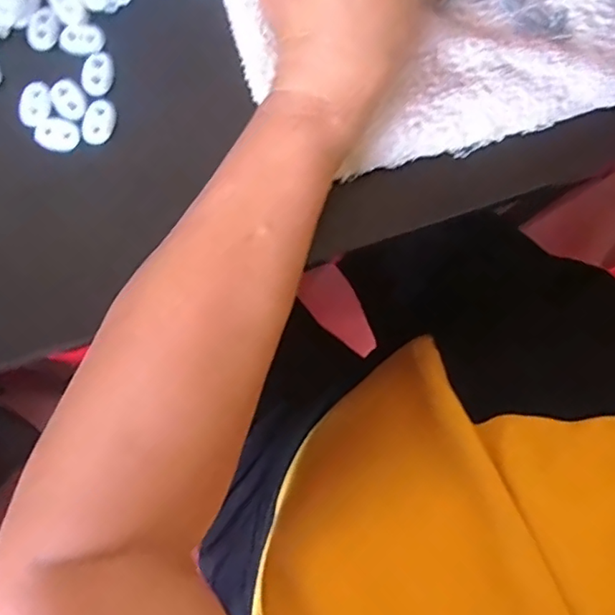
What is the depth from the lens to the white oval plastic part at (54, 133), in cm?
29.8
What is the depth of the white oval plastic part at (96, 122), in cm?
29.9
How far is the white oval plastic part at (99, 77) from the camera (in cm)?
30.2
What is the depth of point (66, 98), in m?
0.297
